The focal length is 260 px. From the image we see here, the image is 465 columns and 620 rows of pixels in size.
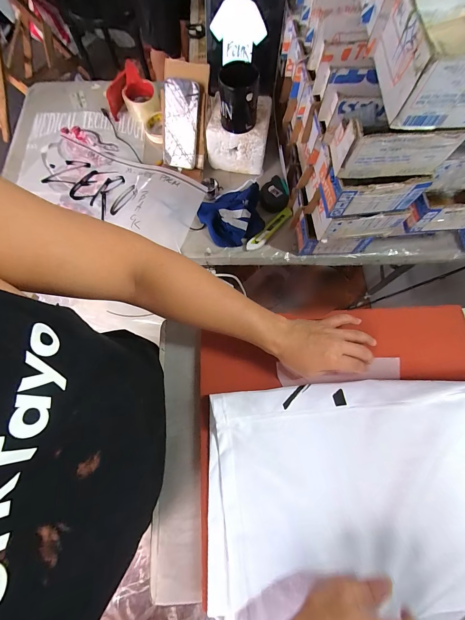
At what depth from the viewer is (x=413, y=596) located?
330 millimetres

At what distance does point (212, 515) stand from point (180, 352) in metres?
0.240

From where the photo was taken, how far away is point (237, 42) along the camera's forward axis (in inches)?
23.15

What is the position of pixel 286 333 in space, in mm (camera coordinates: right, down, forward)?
(77, 34, 379)

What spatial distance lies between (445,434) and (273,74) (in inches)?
34.28

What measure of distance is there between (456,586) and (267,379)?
1.143 feet

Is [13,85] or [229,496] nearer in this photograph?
[229,496]

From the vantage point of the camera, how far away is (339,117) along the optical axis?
38.2cm

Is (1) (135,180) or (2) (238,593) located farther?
(1) (135,180)

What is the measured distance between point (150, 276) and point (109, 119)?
773 mm

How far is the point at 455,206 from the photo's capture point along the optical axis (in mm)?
505

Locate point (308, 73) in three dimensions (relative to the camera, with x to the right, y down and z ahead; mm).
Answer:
(145, -452, 506)

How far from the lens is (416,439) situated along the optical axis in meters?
0.397

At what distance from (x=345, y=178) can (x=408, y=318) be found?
26.1 cm

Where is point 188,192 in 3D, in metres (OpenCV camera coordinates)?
(-0.107, -0.286, 0.648)

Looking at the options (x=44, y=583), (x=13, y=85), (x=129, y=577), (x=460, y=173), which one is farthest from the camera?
(x=13, y=85)

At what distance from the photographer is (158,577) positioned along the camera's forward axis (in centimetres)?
36.4

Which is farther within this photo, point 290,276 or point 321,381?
point 290,276

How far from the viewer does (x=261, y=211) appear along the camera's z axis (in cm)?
69.1

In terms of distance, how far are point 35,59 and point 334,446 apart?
115.71 inches

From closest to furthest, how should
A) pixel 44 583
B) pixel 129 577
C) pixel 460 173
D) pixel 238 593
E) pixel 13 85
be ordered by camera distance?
1. pixel 44 583
2. pixel 238 593
3. pixel 460 173
4. pixel 129 577
5. pixel 13 85

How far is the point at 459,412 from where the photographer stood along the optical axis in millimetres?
405

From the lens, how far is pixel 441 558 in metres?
0.346
